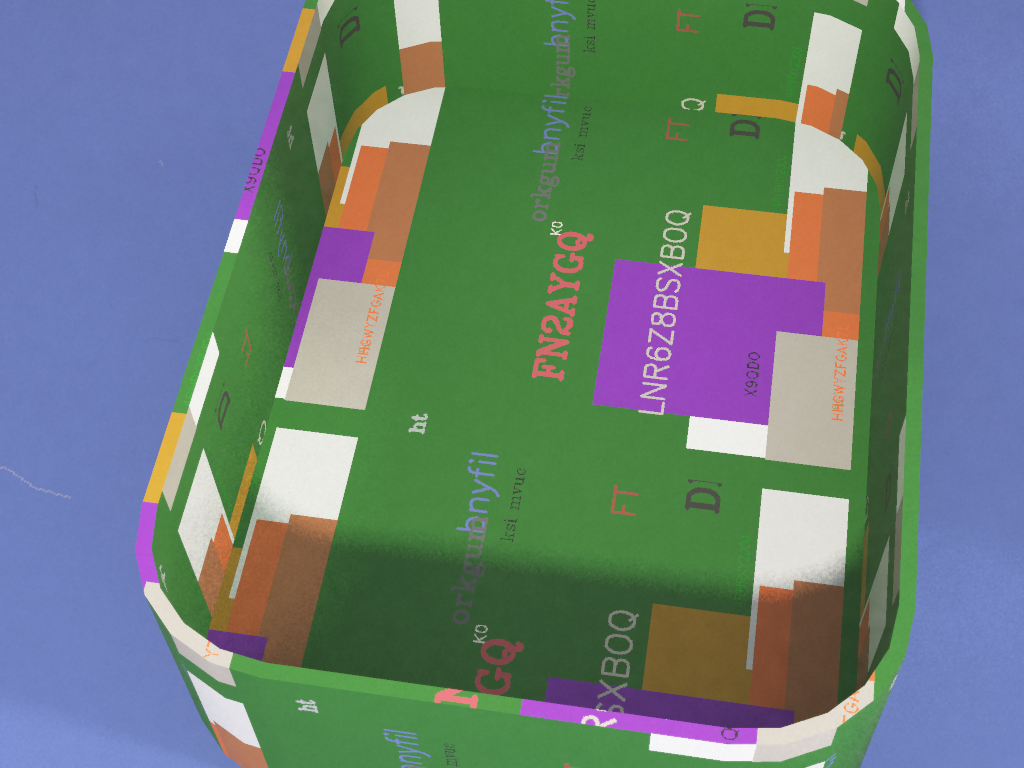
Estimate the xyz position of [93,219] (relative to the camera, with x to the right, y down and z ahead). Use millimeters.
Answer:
(-100, -39, 399)

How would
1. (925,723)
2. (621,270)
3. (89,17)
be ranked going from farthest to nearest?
(89,17) > (621,270) > (925,723)

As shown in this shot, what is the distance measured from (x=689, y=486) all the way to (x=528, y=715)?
0.308ft

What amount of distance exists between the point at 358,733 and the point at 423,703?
0.071 ft

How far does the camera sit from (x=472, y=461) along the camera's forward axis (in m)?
0.356

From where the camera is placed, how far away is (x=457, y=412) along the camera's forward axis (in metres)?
0.363

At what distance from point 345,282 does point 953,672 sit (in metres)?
0.157

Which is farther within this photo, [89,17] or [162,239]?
[89,17]

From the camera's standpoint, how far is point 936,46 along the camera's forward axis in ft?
1.391

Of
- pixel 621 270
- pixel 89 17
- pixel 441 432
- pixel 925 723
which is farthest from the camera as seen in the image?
pixel 89 17

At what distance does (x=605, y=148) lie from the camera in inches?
15.89

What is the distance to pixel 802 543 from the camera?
343mm

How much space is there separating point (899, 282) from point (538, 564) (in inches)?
3.63

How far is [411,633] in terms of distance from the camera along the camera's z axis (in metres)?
0.334

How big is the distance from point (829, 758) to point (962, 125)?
7.43 inches

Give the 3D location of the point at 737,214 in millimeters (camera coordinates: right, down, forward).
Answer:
(53, -40, 391)

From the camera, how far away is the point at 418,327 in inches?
14.78

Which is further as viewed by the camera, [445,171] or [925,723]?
[445,171]

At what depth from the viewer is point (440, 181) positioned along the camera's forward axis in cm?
39.9

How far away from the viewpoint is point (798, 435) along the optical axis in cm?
35.7

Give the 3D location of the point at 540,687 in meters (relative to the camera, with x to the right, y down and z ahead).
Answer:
(0.006, 0.059, 0.327)

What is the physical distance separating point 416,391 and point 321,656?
65mm

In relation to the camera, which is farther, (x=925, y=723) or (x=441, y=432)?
(x=441, y=432)
